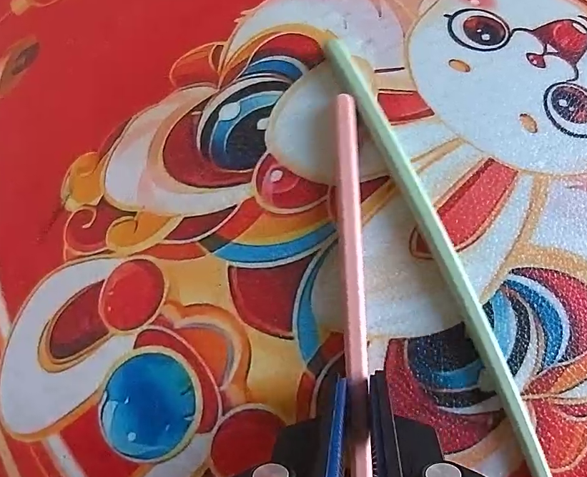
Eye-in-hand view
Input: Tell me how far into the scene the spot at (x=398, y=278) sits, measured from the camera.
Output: 0.133 metres
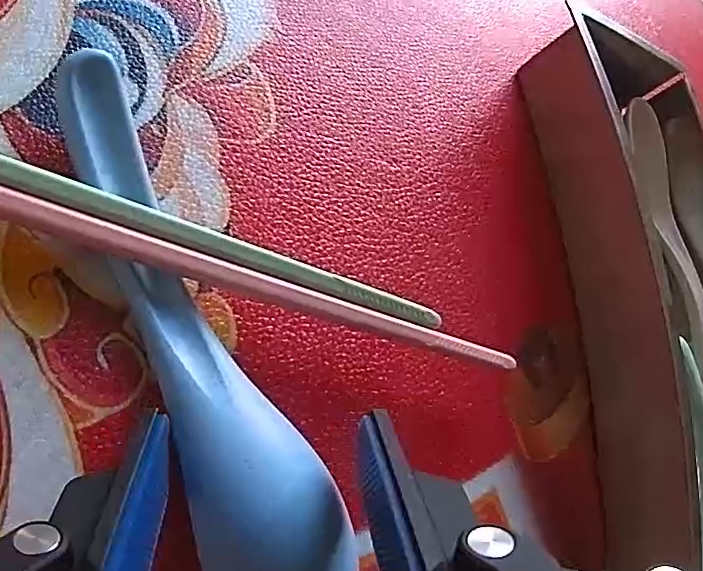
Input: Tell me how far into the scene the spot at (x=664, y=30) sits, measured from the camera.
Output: 0.370 metres
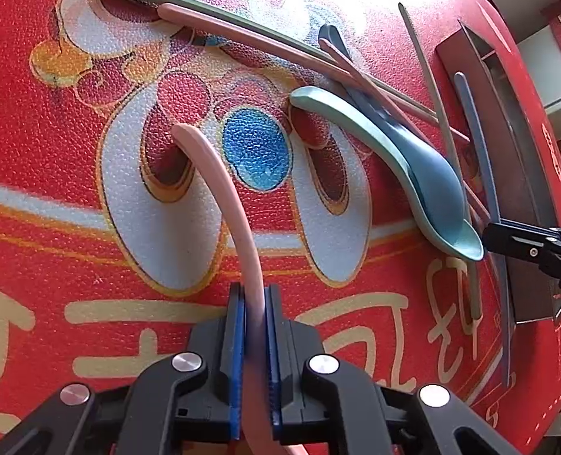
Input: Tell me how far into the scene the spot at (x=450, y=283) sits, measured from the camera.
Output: 0.213 metres
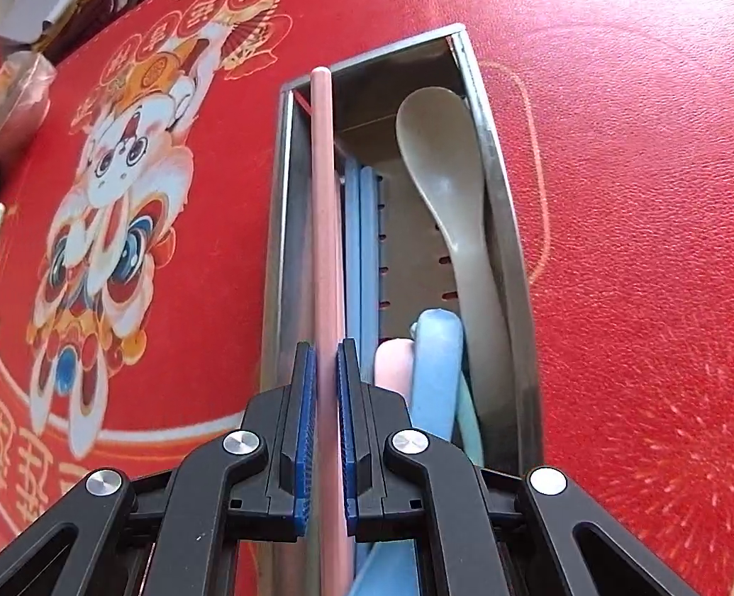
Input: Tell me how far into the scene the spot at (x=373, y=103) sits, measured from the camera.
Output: 0.205 metres
